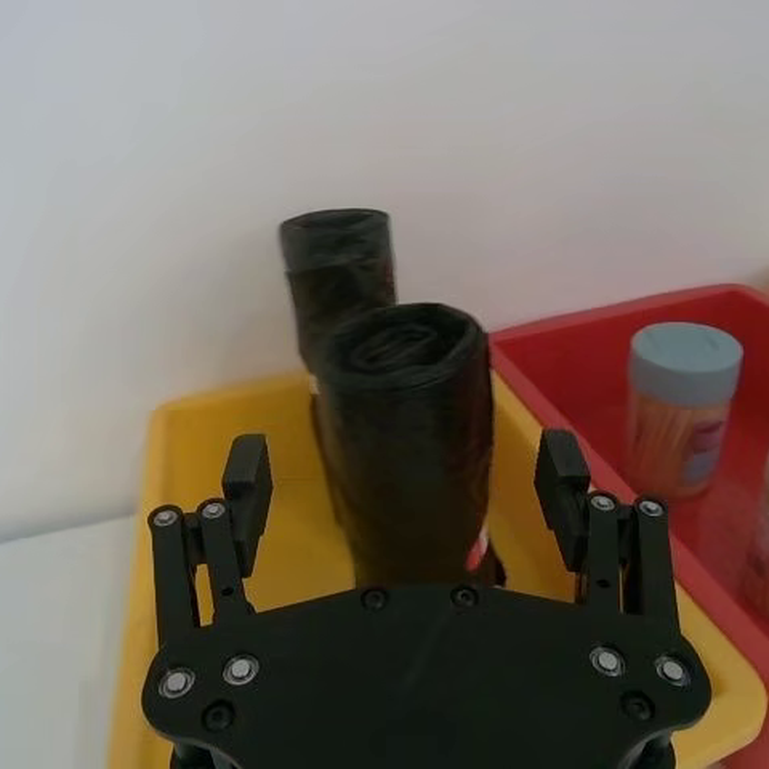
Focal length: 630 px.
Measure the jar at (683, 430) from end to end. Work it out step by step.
Real size ≈ 9.3 cm
Endpoints: (681, 497), (687, 325)
Size in pixels = √((687 - 681)² + (497 - 325)²) = 172 px
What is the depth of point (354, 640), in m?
0.11
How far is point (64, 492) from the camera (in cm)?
35.5
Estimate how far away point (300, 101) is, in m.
0.28
